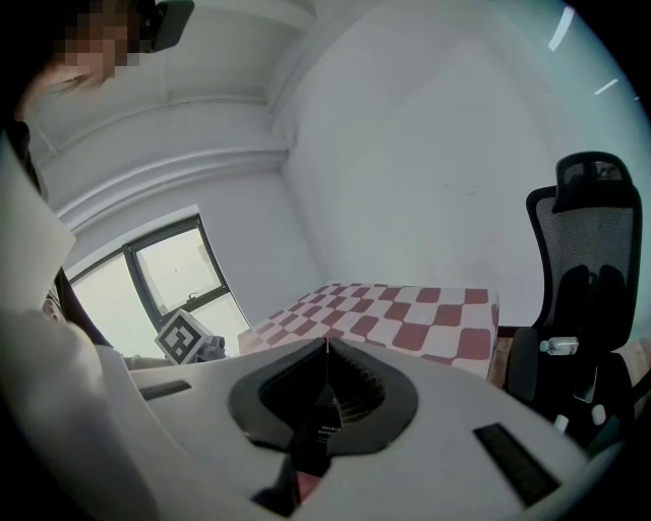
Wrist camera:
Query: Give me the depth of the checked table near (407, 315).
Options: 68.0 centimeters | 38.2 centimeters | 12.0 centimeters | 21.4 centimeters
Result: 38.2 centimeters
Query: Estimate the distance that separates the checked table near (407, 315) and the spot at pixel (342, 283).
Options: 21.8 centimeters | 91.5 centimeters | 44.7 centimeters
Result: 44.7 centimeters
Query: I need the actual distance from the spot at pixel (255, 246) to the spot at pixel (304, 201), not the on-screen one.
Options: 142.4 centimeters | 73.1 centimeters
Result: 73.1 centimeters
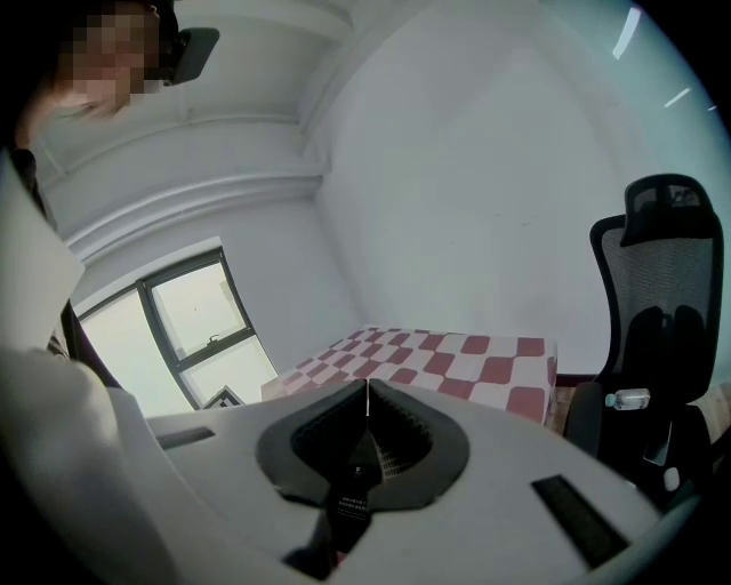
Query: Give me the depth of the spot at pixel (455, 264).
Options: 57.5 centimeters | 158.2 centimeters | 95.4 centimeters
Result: 95.4 centimeters
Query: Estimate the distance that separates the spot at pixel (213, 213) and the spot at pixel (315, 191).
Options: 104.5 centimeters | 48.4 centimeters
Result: 104.5 centimeters
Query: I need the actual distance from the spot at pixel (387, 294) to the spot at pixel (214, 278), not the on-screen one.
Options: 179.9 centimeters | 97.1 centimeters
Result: 179.9 centimeters
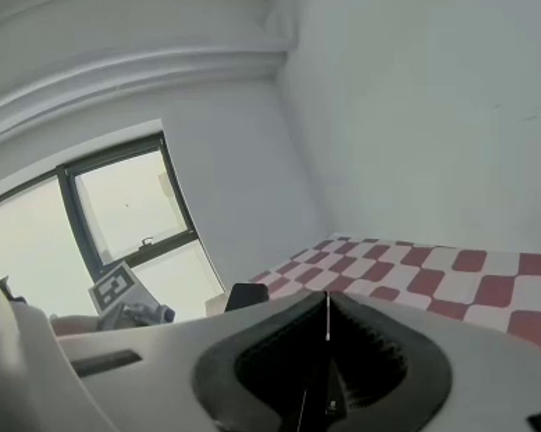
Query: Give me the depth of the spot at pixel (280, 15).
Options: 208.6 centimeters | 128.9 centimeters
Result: 128.9 centimeters
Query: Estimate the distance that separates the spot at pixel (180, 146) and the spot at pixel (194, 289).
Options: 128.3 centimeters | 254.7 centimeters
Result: 128.3 centimeters
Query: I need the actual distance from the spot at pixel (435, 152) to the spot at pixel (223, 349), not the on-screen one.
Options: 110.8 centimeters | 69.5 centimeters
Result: 110.8 centimeters
